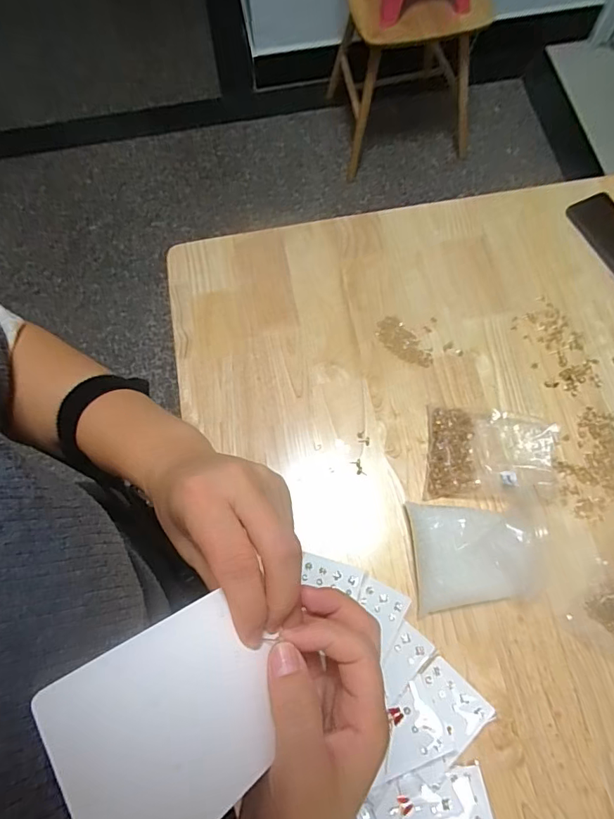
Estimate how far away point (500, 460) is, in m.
0.601
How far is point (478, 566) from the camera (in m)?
0.543
